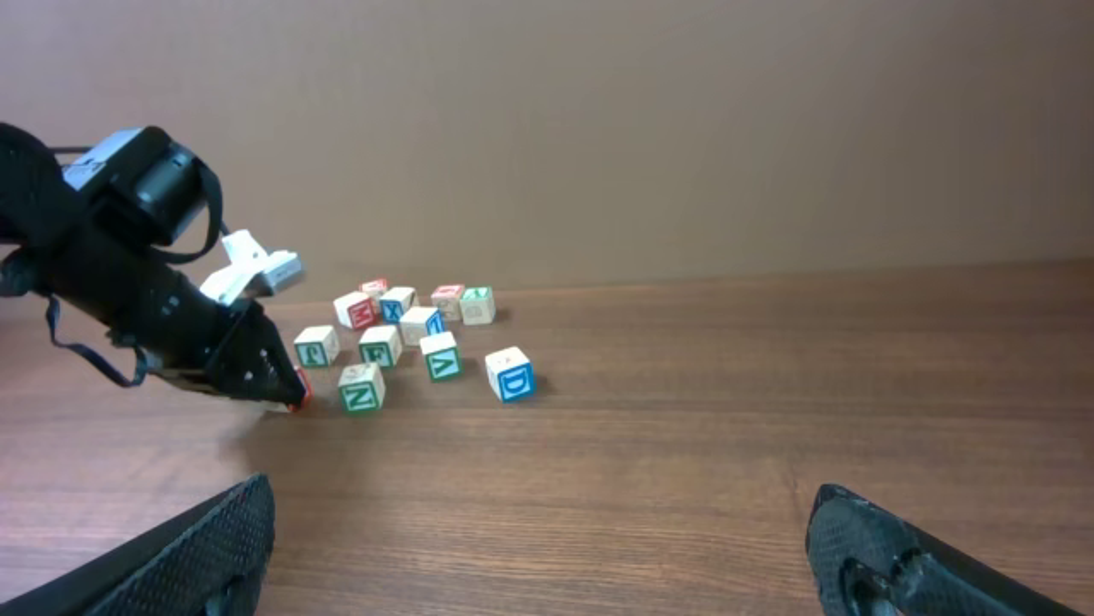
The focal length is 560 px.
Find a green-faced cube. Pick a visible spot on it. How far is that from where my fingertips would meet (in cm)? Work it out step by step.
Where the fingertips would meet: at (540, 510), depth ≈ 9.5 cm
Green-faced cube: at (438, 344), depth ≈ 49.8 cm
Ahead = object depth − fingertip depth = 49.8 − 9.5 = 40.3 cm
Right of the fingertips ≈ -9.2 cm
Down from the fingertips ≈ -0.1 cm
Total distance = √(ahead² + right² + down²) = √(40.3² + (-9.2)² + (-0.1)²) = 41.3 cm
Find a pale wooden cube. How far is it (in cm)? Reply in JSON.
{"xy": [317, 341], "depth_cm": 54.2}
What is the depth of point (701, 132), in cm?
56.0
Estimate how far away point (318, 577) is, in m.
0.320
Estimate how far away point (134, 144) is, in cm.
36.9
